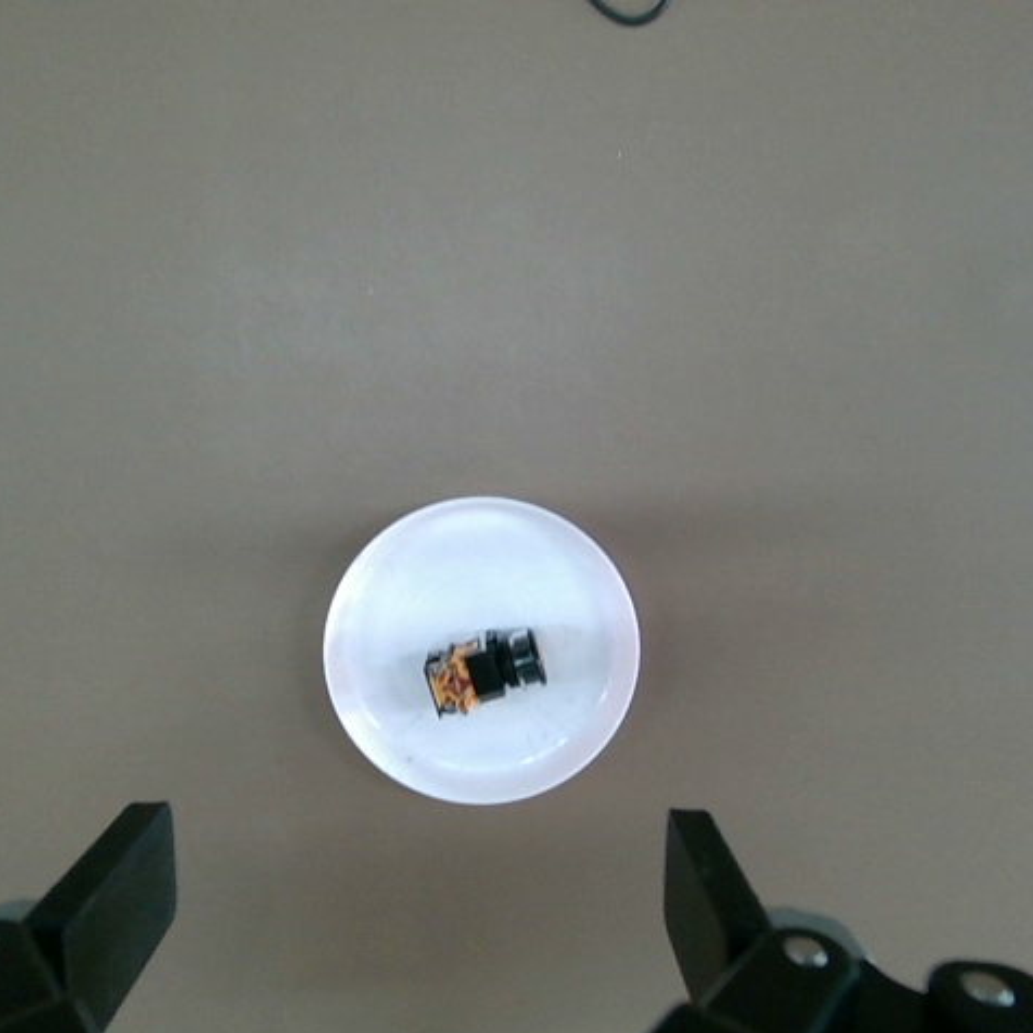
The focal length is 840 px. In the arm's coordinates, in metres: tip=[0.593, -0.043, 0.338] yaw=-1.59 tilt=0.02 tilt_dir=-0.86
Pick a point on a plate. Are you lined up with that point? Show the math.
Plate: pixel (461, 569)
Where the gripper would land: (452, 566)
Gap right in the image ≈ 0.005 m
Gap up in the image ≈ -0.003 m
Image right, in the arm's axes = (cos(yaw), sin(yaw)) = (cos(-1.59), sin(-1.59)) = (-0.019, -1.000)
Image up, in the arm's axes = (-sin(yaw), cos(yaw)) = (1.000, -0.019)
Move = gap right · image right + gap up · image up = 0.005 · (-0.019, -1.000) + (-0.003) · (1.000, -0.019) = (-0.003, -0.005) m
Target = tip + move = (0.593, -0.043) + (-0.003, -0.005) = (0.590, -0.048) m
Length of the move = √((-0.003)² + (-0.005)²) = 0.006 m
Lined up (within 0.02 m)? 0.006 < 0.02, so yes
